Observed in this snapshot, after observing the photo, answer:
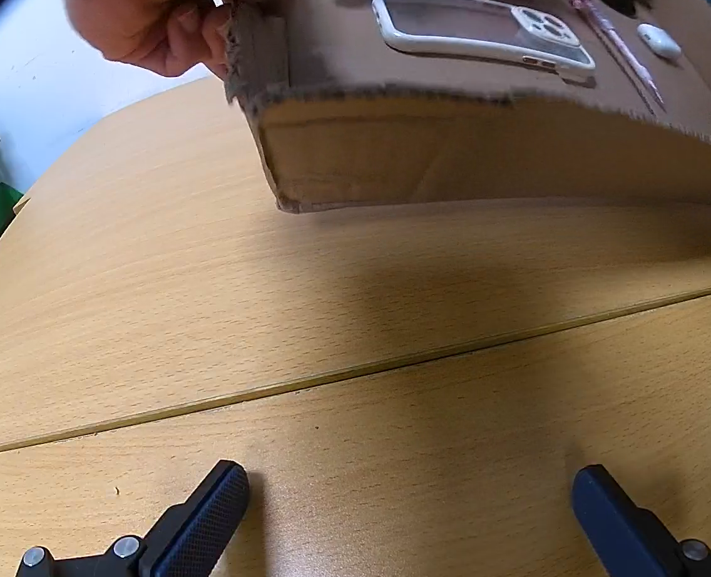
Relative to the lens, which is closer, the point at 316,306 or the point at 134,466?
the point at 134,466

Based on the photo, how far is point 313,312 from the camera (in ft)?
0.54

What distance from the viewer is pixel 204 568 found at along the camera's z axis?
0.241 feet

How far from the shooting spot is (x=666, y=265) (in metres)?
0.17

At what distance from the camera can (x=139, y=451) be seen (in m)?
0.13

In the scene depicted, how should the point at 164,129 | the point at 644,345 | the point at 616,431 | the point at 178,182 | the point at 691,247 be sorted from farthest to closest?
1. the point at 164,129
2. the point at 178,182
3. the point at 691,247
4. the point at 644,345
5. the point at 616,431

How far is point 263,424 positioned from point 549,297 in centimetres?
13.0

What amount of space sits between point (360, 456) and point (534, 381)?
0.07m

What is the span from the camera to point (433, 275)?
17.0cm

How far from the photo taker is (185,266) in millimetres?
198

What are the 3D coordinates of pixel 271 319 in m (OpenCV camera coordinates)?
(-0.036, 0.012, 0.164)

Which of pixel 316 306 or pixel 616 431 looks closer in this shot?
pixel 616 431

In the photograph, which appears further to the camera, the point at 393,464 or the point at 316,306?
the point at 316,306

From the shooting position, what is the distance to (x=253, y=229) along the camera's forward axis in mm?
213

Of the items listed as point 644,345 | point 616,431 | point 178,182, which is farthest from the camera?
point 178,182

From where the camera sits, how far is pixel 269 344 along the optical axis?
155mm

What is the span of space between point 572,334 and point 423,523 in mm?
97

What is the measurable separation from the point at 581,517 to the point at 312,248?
0.17 m

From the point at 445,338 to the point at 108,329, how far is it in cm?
17.1

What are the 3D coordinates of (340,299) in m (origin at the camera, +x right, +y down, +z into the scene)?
(-0.006, 0.005, 0.167)

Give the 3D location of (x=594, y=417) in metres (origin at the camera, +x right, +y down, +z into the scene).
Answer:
(0.086, 0.045, 0.114)

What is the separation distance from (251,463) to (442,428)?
6.7cm

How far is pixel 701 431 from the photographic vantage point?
0.10 metres
